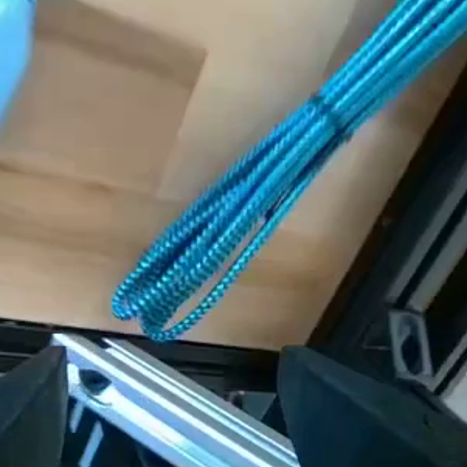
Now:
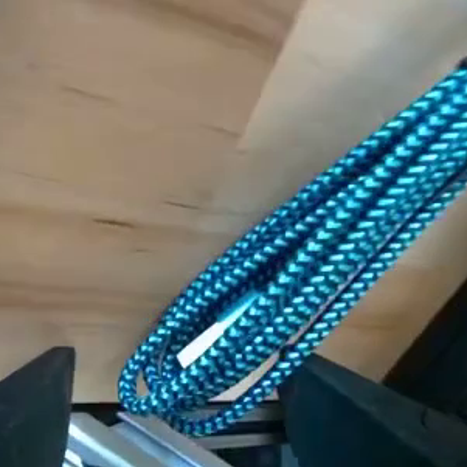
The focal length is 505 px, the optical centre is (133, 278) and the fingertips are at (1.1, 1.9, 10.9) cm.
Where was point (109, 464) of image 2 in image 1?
[100, 369]
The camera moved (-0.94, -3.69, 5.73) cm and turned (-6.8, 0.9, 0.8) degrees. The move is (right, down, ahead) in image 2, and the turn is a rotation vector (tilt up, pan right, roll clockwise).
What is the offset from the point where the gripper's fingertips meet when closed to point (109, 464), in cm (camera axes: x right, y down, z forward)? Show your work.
Match in image 1: (100, 369)
Lens distortion: small
Corrected for the turn = (100, 369) rotated by (6.8, -0.9, -0.8) degrees = (93, 309)
Parallax in y = 309 − 464 = -155 px
Pixels from centre = 309 − 278 = 31 px
Depth = (focal length × move down − pixels from centre × move ahead) ÷ parallax = (505 × (-3.69) − 31 × 5.73) ÷ (-155) = (-1863.45 − 177.63) ÷ (-155) = -2041.08 ÷ (-155) = 13.2 cm
Right of the camera = (x − centre x) × depth ÷ focal length = (109 − 133) × 13.2 ÷ 505 = -0.6 cm
Down from the camera = (y − centre y) × depth ÷ focal length = (464 − 278) × 13.2 ÷ 505 = 4.9 cm
From the fingertips = (right, down, depth) − fingertips = (-0.6, 4.9, 13.2) − (1.1, 1.9, 10.9) = (-1.7, 3.0, 2.3) cm
Between the fingers? no
